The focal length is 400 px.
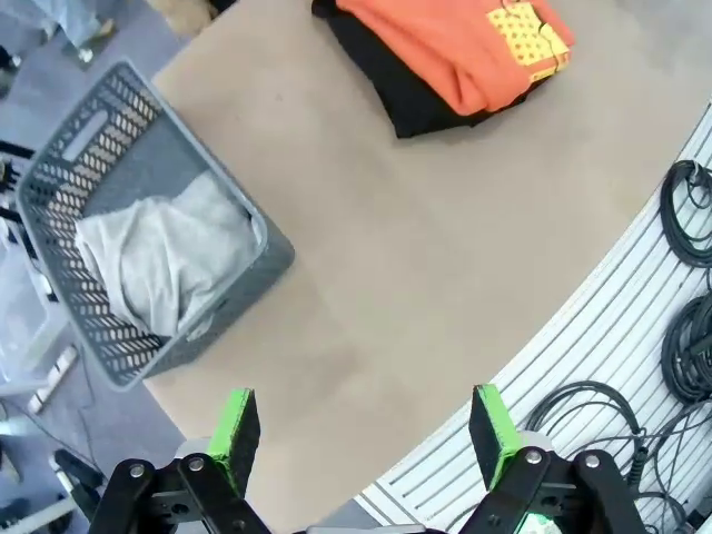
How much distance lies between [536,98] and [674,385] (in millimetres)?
505

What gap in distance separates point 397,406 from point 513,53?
393 mm

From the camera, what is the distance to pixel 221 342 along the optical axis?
1.471 feet

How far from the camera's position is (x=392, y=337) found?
16.79 inches

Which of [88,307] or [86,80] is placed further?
[86,80]

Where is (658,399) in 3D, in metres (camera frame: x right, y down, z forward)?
(0.502, 0.219, 0.506)

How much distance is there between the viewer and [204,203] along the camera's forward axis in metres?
0.395

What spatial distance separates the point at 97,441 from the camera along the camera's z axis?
4.599 feet

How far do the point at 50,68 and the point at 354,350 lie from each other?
2478 mm

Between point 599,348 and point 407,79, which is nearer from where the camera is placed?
point 407,79

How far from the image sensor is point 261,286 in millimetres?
417

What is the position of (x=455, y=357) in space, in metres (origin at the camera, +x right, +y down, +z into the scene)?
(0.108, 0.096, 0.417)

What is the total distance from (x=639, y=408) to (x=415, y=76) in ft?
1.968

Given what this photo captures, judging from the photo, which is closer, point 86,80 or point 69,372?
point 69,372

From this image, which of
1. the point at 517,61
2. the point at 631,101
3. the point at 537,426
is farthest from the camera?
the point at 537,426

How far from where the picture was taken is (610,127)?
0.413 metres

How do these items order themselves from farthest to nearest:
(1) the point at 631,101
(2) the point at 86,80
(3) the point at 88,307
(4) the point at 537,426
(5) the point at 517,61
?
1. (2) the point at 86,80
2. (4) the point at 537,426
3. (1) the point at 631,101
4. (3) the point at 88,307
5. (5) the point at 517,61

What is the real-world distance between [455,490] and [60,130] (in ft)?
2.385

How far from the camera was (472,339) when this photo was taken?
1.365 ft

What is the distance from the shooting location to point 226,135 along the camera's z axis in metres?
0.467

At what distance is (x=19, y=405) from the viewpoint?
148.2 centimetres

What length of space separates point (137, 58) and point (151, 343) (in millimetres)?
1742

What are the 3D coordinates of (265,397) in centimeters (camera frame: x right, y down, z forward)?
(-10.4, 14.9, 43.8)
